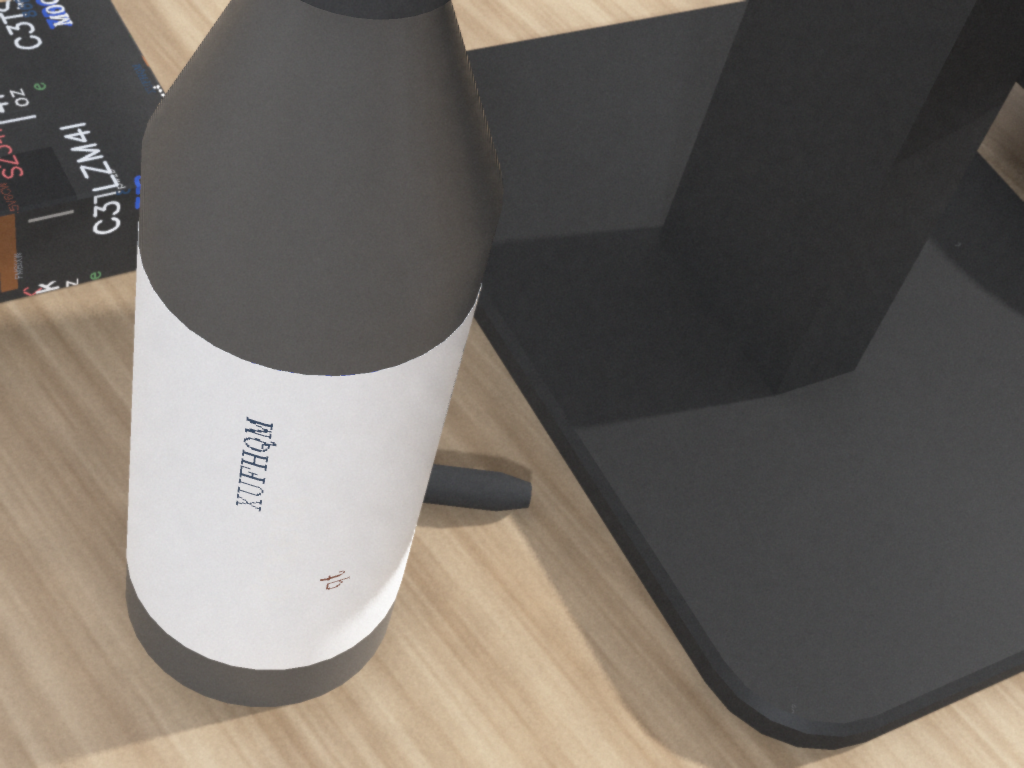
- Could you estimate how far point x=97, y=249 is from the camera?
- ~37.4 centimetres
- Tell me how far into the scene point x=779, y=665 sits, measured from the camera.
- ~34.0 centimetres
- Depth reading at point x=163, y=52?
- ~43.9 centimetres
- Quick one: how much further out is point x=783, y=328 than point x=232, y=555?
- ~9.8 centimetres
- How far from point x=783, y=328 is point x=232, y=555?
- ~15.5 centimetres
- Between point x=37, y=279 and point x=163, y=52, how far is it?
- ~9.5 centimetres
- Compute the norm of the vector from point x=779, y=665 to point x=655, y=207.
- ~13.6 centimetres
